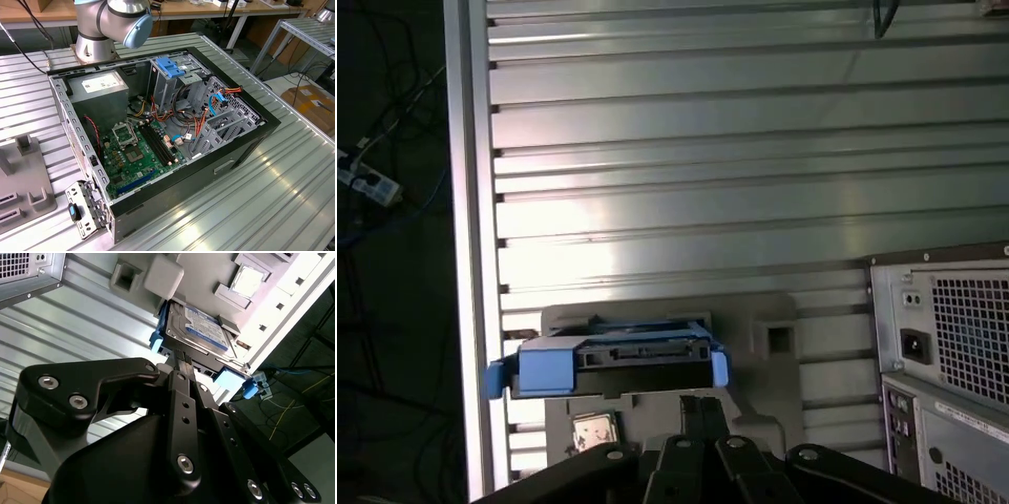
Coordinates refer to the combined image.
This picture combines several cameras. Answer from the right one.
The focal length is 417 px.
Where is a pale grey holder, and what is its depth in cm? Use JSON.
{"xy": [757, 378], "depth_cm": 35.4}
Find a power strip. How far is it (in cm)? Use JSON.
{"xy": [363, 184], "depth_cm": 112.1}
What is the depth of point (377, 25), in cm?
120.2
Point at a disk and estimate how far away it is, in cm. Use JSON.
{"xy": [615, 355], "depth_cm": 20.5}
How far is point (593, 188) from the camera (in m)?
0.364
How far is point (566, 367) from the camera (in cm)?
19.9
